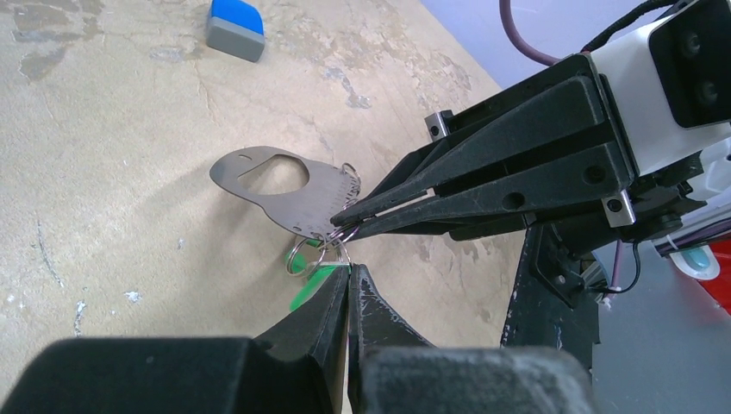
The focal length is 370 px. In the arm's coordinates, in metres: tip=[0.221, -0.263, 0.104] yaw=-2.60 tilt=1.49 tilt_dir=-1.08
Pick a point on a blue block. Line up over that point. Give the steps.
Blue block: pixel (234, 26)
Spot straight below the gripper: (270, 337)
Gap right in the image ~ -0.079 m
Gap up in the image ~ 0.225 m
Image right, in the arm's axes = (cos(yaw), sin(yaw)) = (cos(-2.60), sin(-2.60)) = (-0.857, -0.516)
Image up, in the arm's axes = (-sin(yaw), cos(yaw)) = (0.516, -0.857)
Move = gap right * image right + gap up * image up = -0.079 * (-0.857, -0.516) + 0.225 * (0.516, -0.857) = (0.184, -0.152) m
Target = tip + move = (0.221, -0.263) + (0.184, -0.152) = (0.405, -0.415) m
Distance to move = sqrt(0.184**2 + (-0.152)**2) = 0.239 m
Lined up already (within 0.02 m)? 0.239 >= 0.02, so no
